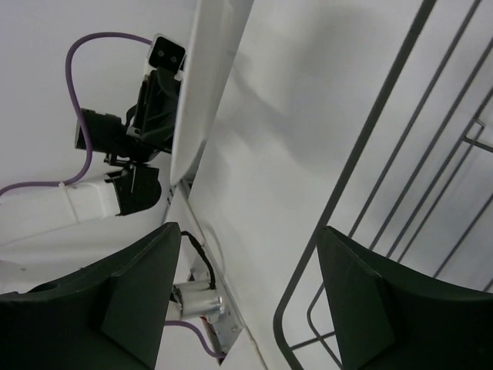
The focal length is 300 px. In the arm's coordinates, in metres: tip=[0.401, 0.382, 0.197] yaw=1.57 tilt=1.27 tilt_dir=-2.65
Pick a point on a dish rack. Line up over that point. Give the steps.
Dish rack: pixel (418, 202)
Where the gripper would land: (440, 231)
Offset right in the picture: about -0.016 m
Offset up in the picture: about 0.027 m
Picture right, in the arm's axes = (cos(yaw), sin(yaw)) = (cos(1.57), sin(1.57)) = (0.001, 1.000)
Picture up, in the arm's axes = (-sin(yaw), cos(yaw)) = (-1.000, 0.001)
Move = offset right * picture right + offset up * picture up = -0.016 * (0.001, 1.000) + 0.027 * (-1.000, 0.001) = (-0.027, -0.016) m
Goal = tip + move = (0.401, 0.382) + (-0.027, -0.016) = (0.374, 0.366) m
Distance to move = sqrt((-0.027)^2 + (-0.016)^2) = 0.031 m
Already lined up (within 0.02 m)? 0.031 >= 0.02, so no
